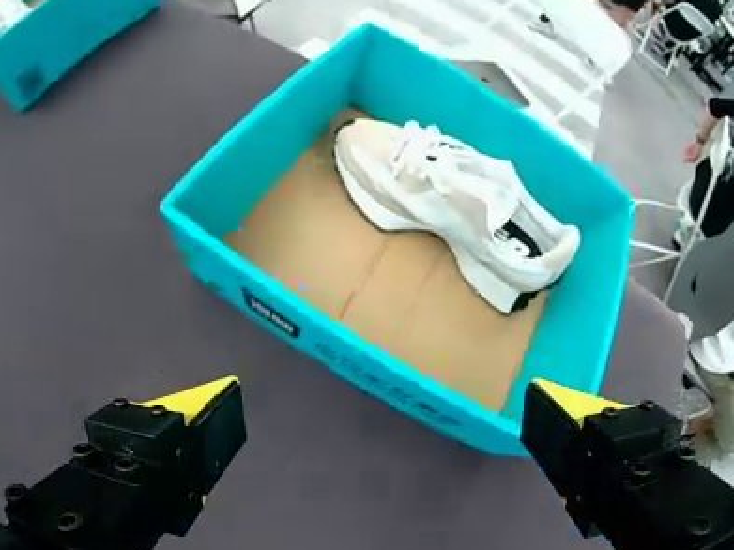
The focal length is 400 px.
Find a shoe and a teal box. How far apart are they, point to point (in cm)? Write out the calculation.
Shoe: at (415, 179), depth ~ 38.1 cm
Teal box: at (372, 72), depth ~ 44.7 cm
Offset in the image plane ~ 15.1 cm
Depth offset = 44.7 - 38.1 = 6.6 cm
Total distance = sqrt(offset in the image plane**2 + depth offset**2) = sqrt(15.1**2 + 6.6**2) = 16.5 cm
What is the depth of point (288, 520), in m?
0.299
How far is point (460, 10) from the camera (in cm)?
214.8
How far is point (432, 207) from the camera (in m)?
0.382
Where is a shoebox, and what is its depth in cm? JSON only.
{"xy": [378, 305], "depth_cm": 40.9}
